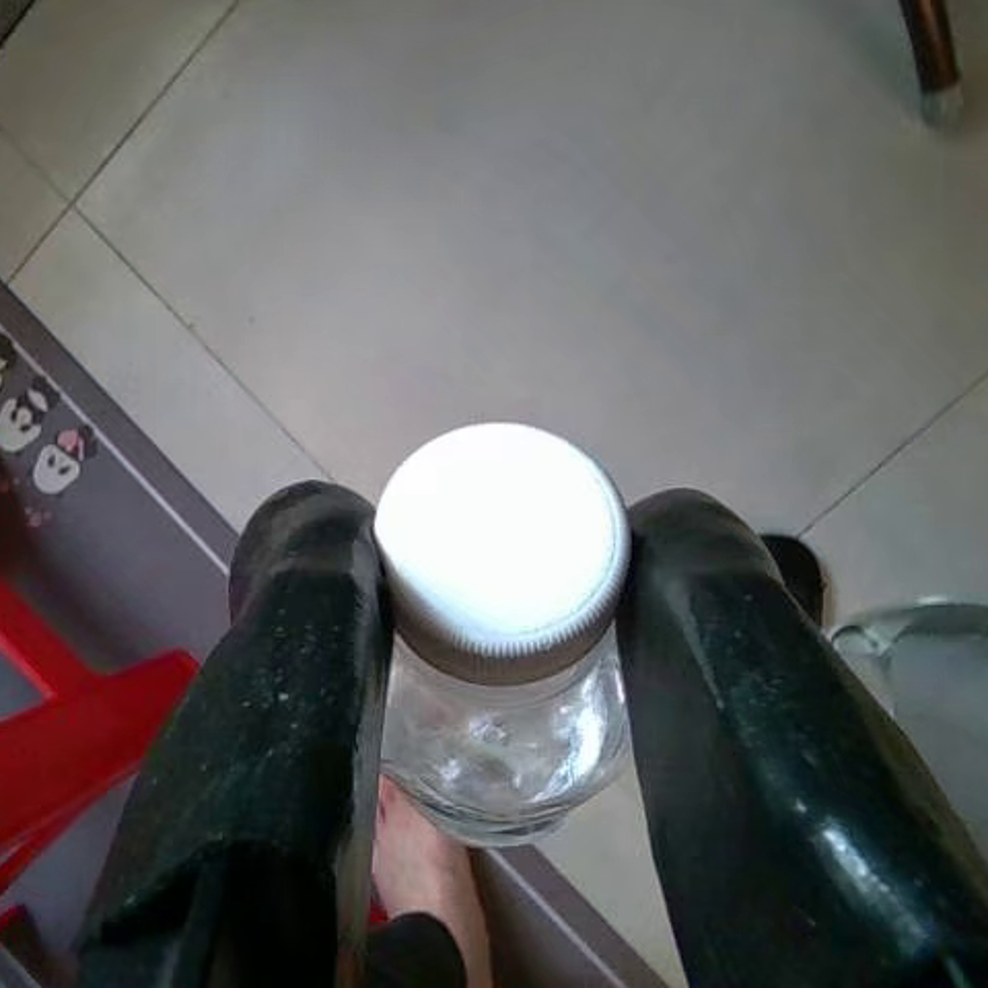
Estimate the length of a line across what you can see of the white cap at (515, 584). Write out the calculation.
Physical span ~ 2.9 cm
Endpoints: (477, 427), (538, 679)
Span in the image = sqrt((538 - 477)**2 + (679 - 427)**2) = 259 px
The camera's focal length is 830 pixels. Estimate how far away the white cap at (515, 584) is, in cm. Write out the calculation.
Distance from the camera = focal length * physical span / span in the image = 830 * 2.9 / 259 = 9.3 cm
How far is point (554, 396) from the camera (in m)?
0.622
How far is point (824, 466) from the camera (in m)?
0.591
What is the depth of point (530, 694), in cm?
10.0
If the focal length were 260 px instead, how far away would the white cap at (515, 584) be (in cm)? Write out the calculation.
Distance from the camera = focal length * physical span / span in the image = 260 * 2.9 / 259 = 2.9 cm
